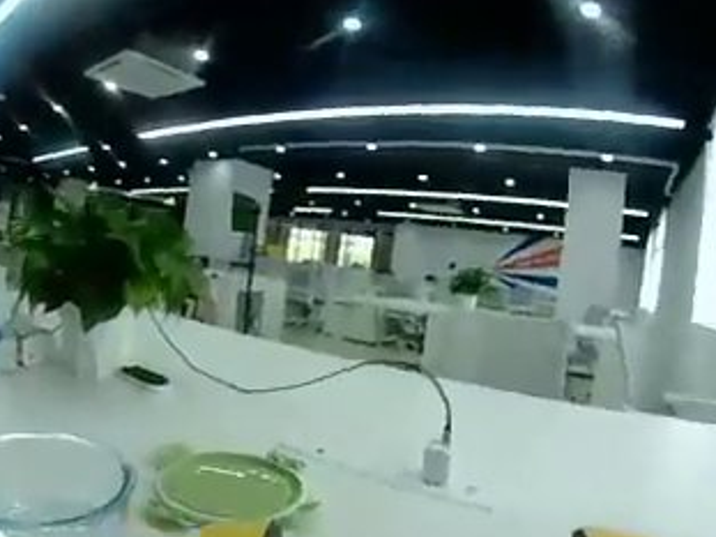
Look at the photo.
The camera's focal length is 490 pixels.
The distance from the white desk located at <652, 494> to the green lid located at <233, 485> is 51.3 centimetres.
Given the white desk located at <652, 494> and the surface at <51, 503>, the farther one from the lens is the white desk located at <652, 494>.
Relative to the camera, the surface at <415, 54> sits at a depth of 360.6 centimetres.
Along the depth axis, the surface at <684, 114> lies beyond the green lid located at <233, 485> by 281.9 centimetres.
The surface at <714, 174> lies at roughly 310.3 centimetres from the camera.
